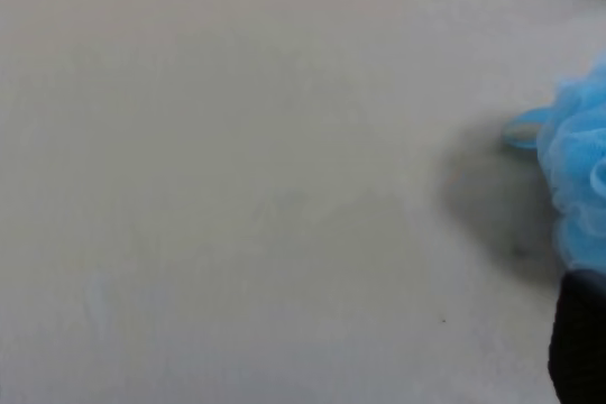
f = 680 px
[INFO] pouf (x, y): x=577, y=175
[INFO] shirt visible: No
